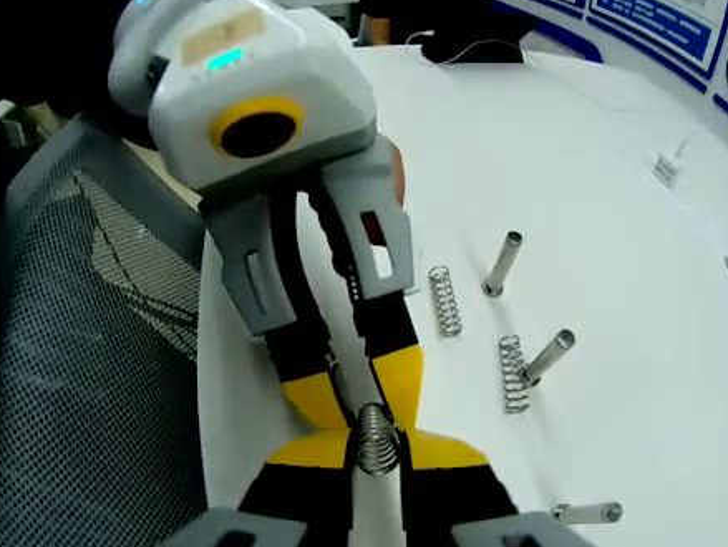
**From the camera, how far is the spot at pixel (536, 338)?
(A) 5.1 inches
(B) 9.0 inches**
(B) 9.0 inches

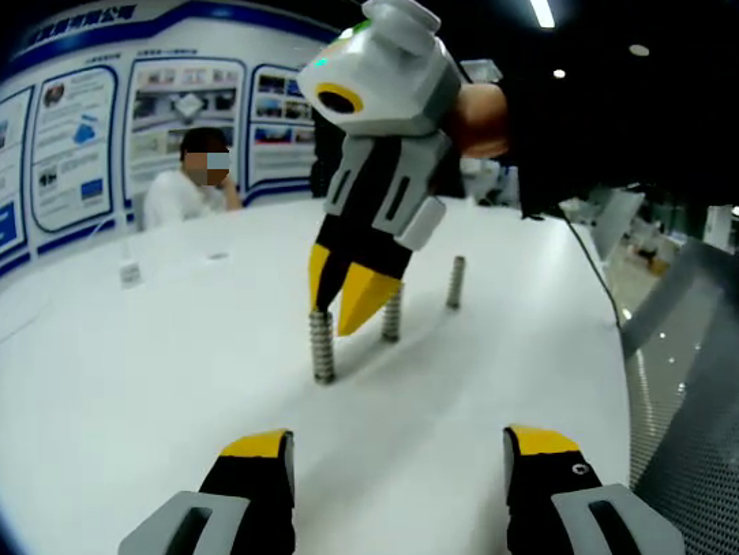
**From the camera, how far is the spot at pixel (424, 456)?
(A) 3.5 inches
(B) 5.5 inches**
(B) 5.5 inches

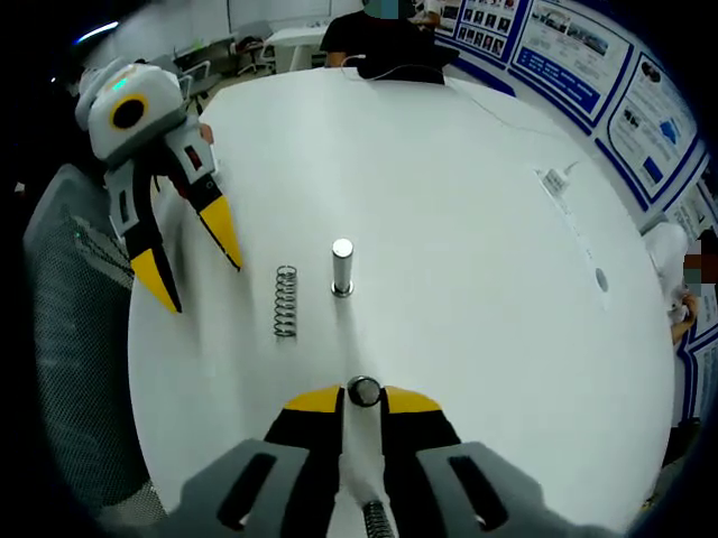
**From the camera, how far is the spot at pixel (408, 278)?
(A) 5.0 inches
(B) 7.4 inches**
(B) 7.4 inches

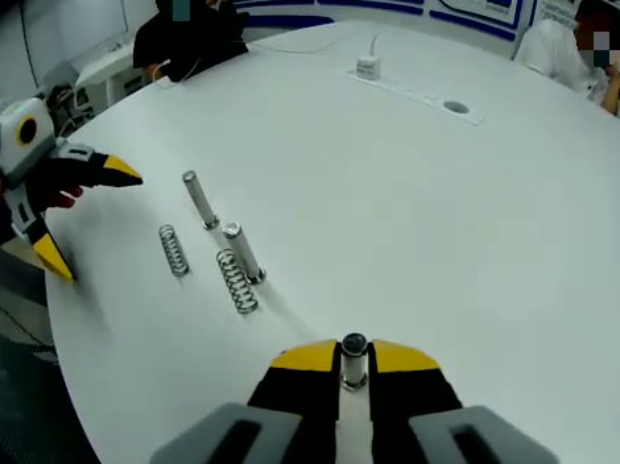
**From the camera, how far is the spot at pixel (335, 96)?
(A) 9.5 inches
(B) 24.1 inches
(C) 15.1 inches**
(C) 15.1 inches

